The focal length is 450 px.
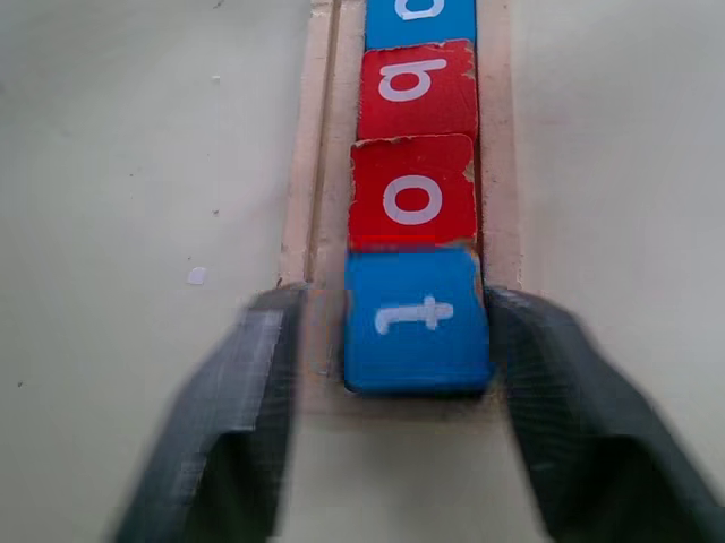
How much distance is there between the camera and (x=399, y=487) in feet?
0.294

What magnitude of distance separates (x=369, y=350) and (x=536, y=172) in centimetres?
6.2

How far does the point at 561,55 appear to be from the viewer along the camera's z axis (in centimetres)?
12.2

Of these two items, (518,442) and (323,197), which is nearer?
(518,442)

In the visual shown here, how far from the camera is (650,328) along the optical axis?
0.098 metres

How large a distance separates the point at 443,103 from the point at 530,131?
24 millimetres

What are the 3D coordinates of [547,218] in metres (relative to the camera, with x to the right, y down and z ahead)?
(0.046, -0.013, 0.108)

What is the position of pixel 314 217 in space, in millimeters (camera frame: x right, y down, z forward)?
(-11, -14, 119)

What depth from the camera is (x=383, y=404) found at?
10.0 cm

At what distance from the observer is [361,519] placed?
87mm

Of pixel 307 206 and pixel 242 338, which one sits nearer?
pixel 242 338

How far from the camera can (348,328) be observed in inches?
3.66

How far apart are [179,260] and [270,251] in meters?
0.027

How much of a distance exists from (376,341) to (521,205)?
0.167ft

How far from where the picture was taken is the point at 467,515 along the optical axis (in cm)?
8.3

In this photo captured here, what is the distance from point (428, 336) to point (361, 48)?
0.305 feet

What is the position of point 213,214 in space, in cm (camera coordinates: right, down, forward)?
(-4.1, -1.6, 12.7)

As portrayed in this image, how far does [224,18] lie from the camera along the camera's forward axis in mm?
149

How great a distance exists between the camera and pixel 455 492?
87mm

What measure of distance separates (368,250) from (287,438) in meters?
0.046
